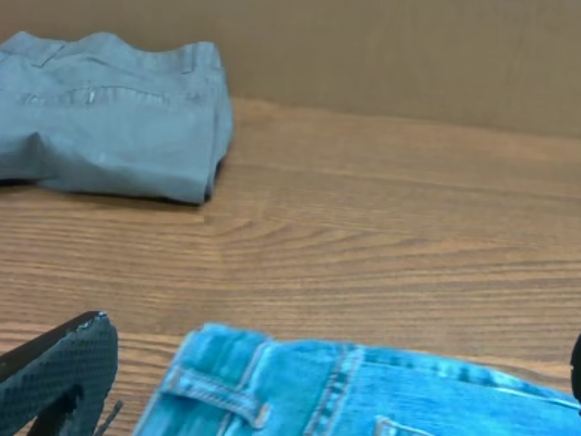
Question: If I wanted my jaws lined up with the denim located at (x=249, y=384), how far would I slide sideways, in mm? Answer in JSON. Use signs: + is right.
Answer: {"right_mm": -51}

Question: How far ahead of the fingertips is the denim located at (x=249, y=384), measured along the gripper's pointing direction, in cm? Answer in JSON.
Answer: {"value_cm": 10.5}

